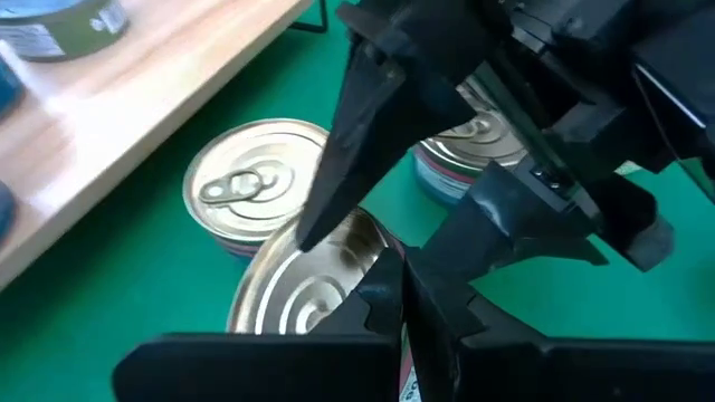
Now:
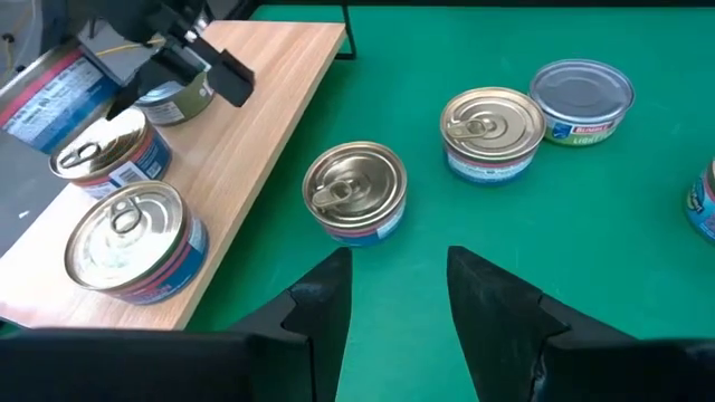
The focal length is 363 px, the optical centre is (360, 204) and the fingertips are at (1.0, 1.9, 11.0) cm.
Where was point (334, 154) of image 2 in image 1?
[252, 132]
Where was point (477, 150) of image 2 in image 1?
[458, 155]
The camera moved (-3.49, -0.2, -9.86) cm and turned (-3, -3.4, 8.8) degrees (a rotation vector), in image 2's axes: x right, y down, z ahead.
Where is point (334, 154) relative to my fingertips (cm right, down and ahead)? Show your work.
Match in image 1: (252, 132)
Lens distortion: small
Corrected for the turn = (252, 132) rotated by (3, 3.4, -8.8) degrees = (263, 129)
Disparity in x = 263 - 334 = -71 px
Pixels from centre = 263 - 360 = -97 px
Depth = (focal length × move right - pixels from centre × move ahead) / disparity = (363 × (-3.49) - (-97) × (-9.86)) / (-71) = (-1266.87 - 956.42) / (-71) = -2223.29 / (-71) = 31.3 cm
Right of the camera = (x - centre x) × depth / focal length = (334 - 360) × 31.3 / 363 = -2.2 cm
Down from the camera = (y - centre y) × depth / focal length = (154 - 204) × 31.3 / 363 = -4.3 cm
Offset = (right, down, depth) - fingertips = (-2.2, -4.3, 31.3) - (1.0, 1.9, 11.0) = (-3.2, -6.2, 20.3) cm
Between the fingers? no
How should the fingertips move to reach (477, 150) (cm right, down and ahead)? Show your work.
Match in image 1: (458, 155)
Lens distortion: small
Corrected for the turn = (458, 155) rotated by (3, 3.4, -8.8) degrees = (472, 118)
Disparity in y = 118 - 150 = -32 px
Pixels from centre = 118 - 204 = -86 px
Depth = (focal length × move down - pixels from centre × move ahead) / disparity = (363 × (-0.2) - (-86) × (-9.86)) / (-32) = (-72.6 - 847.96) / (-32) = -920.56 / (-32) = 28.8 cm
Right of the camera = (x - centre x) × depth / focal length = (477 - 360) × 28.8 / 363 = 9.3 cm
Down from the camera = (y - centre y) × depth / focal length = (150 - 204) × 28.8 / 363 = -4.3 cm
Offset = (right, down, depth) - fingertips = (9.3, -4.3, 28.8) - (1.0, 1.9, 11.0) = (8.3, -6.2, 17.8) cm
Between the fingers? no
